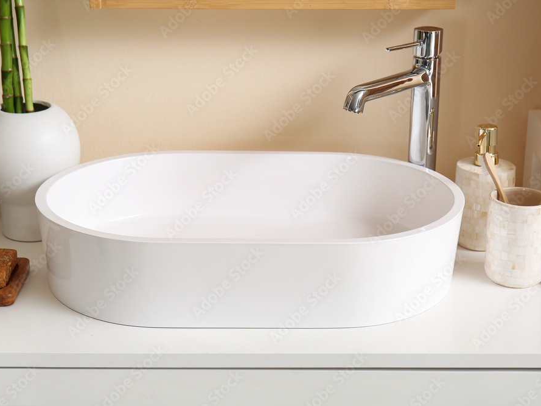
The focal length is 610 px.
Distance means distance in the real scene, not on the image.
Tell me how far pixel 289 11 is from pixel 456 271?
0.51 meters

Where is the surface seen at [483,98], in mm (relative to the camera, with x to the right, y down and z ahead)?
(381, -187, 1101)

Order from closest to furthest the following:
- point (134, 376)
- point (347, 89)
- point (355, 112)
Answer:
point (134, 376)
point (355, 112)
point (347, 89)

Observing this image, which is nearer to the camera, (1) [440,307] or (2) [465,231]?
(1) [440,307]

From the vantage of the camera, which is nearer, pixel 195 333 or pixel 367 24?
pixel 195 333

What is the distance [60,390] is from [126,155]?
43 cm

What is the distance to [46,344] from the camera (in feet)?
2.43

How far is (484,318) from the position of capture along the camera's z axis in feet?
2.66

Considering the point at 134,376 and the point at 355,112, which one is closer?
the point at 134,376

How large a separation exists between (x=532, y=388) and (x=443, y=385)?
0.11 m

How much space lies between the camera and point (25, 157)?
95 centimetres

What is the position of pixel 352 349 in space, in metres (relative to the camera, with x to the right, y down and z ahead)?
(0.10, 0.18, 0.74)

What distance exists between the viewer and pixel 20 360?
73 cm

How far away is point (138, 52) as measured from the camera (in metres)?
1.08

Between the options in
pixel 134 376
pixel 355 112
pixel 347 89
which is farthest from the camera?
pixel 347 89

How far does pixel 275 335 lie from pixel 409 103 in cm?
55

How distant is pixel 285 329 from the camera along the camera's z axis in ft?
2.56

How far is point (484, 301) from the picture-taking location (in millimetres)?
851

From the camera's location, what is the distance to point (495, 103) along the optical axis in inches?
43.4

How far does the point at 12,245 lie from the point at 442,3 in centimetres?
79

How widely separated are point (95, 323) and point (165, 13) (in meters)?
0.55

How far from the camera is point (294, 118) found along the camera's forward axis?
112 cm

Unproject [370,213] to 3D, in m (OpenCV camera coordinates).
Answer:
(0.17, 0.02, 1.06)
